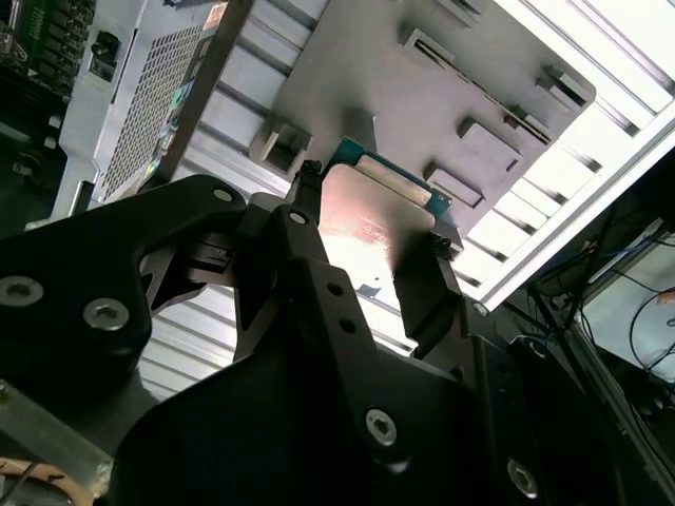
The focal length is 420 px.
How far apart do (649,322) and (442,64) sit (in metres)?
1.52

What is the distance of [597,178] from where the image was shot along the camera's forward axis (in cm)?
38.3

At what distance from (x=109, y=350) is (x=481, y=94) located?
0.35 meters

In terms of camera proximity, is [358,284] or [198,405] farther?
[358,284]

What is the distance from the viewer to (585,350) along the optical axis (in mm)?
1149

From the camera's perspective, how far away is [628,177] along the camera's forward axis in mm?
380

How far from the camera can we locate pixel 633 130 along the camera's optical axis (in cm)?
35.8

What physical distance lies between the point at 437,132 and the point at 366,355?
317 mm

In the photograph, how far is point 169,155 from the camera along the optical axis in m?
0.36

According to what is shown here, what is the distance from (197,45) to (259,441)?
28.7cm

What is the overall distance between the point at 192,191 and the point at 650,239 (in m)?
1.30

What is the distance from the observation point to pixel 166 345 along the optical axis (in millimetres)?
518

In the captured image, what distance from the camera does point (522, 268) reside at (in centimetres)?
44.1

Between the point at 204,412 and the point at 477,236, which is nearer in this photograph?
the point at 204,412

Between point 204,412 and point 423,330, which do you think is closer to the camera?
point 204,412

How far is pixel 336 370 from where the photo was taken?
68 mm

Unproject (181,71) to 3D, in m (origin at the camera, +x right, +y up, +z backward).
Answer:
(-0.102, 0.120, -0.276)

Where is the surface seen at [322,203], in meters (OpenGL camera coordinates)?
(-0.005, 0.016, -0.143)

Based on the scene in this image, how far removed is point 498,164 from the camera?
0.36 meters

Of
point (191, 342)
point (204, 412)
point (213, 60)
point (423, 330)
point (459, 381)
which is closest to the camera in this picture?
point (204, 412)

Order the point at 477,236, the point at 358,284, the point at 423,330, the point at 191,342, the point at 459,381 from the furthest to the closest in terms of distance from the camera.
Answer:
the point at 191,342
the point at 477,236
the point at 358,284
the point at 423,330
the point at 459,381

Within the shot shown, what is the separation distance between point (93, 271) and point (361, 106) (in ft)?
1.01

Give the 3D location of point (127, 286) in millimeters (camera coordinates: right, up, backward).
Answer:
(-35, -6, -71)
